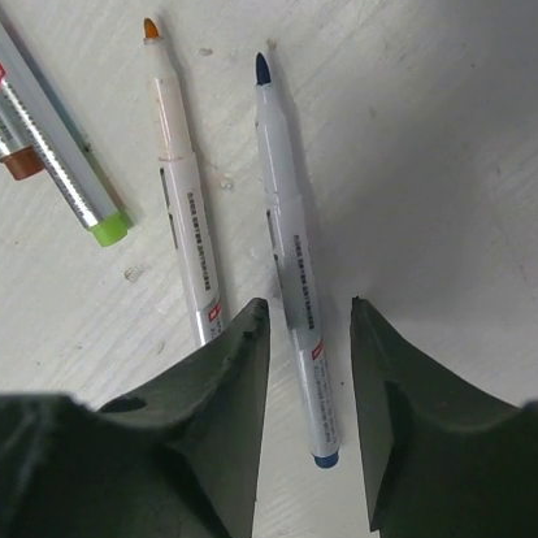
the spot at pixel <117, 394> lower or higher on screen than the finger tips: lower
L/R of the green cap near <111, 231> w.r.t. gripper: left
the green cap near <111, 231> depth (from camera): 147 mm
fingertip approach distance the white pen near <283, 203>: 14 mm
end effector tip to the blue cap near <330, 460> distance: 61 mm
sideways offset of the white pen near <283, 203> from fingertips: left 7 mm
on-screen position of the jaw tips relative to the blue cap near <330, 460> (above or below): above
